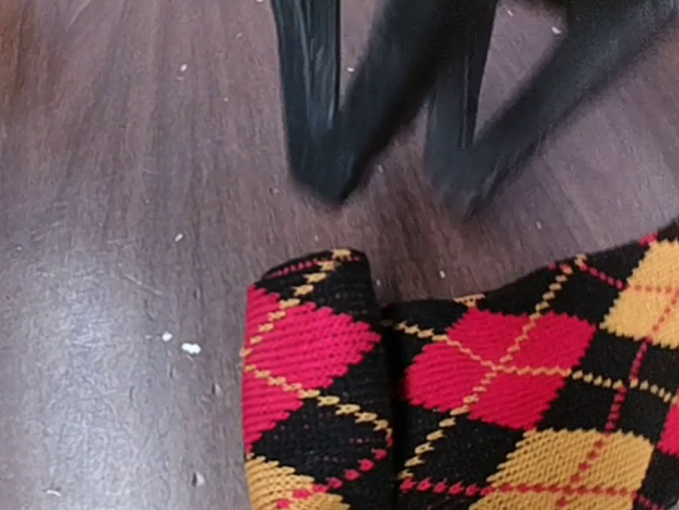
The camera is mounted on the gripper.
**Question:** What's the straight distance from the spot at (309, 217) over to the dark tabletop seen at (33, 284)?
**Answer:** 8.2 cm

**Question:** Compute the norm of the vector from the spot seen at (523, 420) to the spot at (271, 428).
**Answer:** Straight line: 5.7 cm.

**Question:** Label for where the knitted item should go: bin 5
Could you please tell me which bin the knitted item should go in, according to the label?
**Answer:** According to the label, it should go in bin 5.

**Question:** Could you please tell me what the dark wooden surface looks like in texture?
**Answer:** It has a brown wood-grain look with a few small pale specks on it.

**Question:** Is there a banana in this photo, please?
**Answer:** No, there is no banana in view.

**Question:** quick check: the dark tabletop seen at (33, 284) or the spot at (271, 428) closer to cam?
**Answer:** Going with the spot at (271, 428).

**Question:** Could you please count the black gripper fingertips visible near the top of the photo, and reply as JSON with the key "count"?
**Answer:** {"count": 2}

